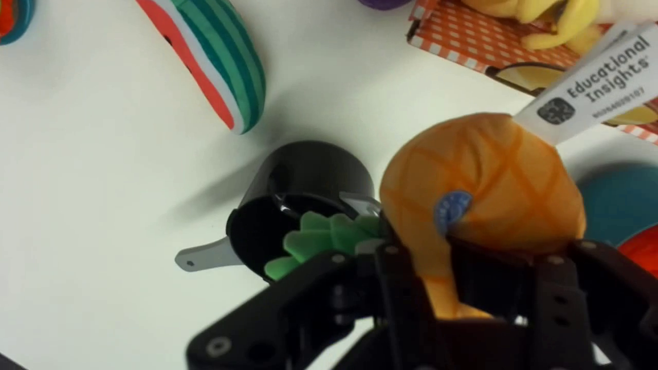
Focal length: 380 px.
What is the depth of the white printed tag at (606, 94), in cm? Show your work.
Real size ≈ 2.1 cm
Endpoints: (577, 63), (623, 113)
Size in pixels = √((623 - 577)² + (113 - 63)²) = 68 px
Depth = focal length · real size / size in pixels = 380 · 2.1 / 68 = 11.7 cm
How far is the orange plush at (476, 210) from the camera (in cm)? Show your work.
Real size ≈ 6.2 cm
Endpoints: (406, 246), (563, 166)
Size in pixels = √((563 - 406)² + (246 - 166)²) = 176 px
Depth = focal length · real size / size in pixels = 380 · 6.2 / 176 = 13.4 cm
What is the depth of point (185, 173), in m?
0.371
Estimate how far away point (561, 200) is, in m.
0.128
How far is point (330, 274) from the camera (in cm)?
11.3
